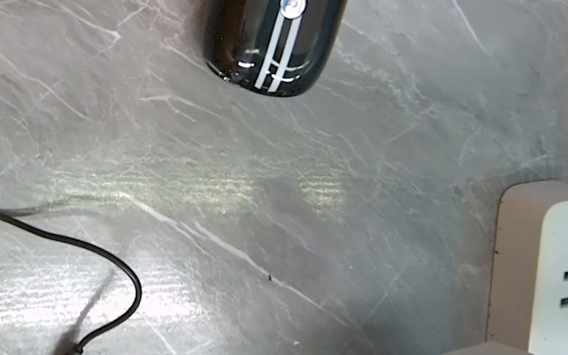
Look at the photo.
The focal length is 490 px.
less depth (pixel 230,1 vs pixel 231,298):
pixel 230,1
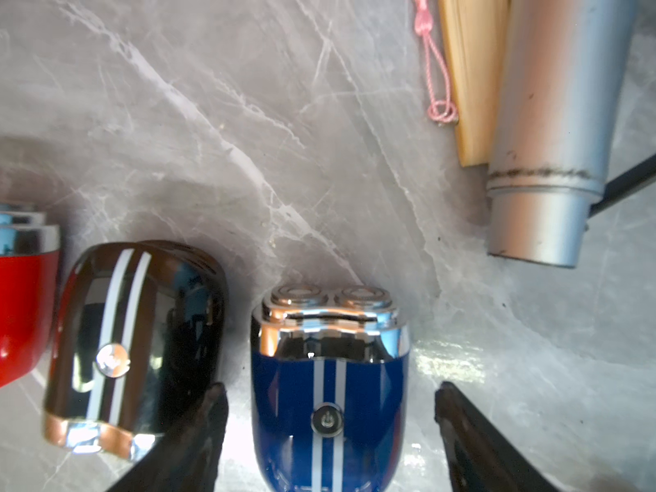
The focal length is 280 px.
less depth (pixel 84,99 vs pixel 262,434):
pixel 262,434
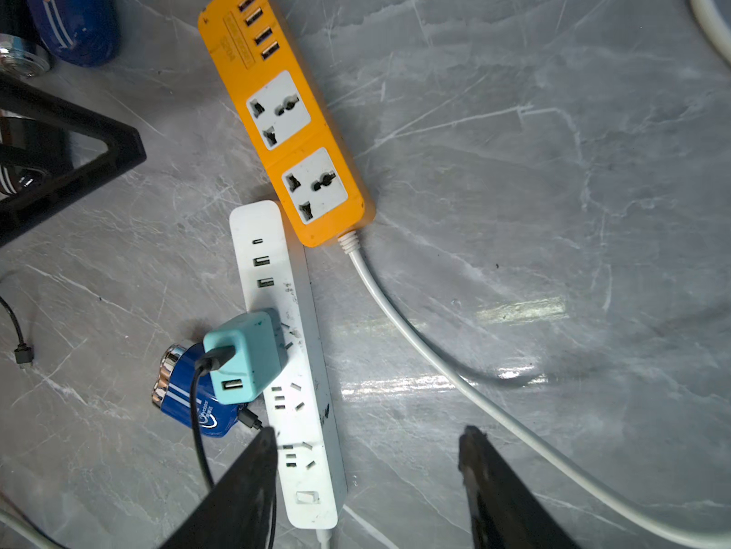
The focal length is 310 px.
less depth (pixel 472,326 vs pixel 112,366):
pixel 472,326
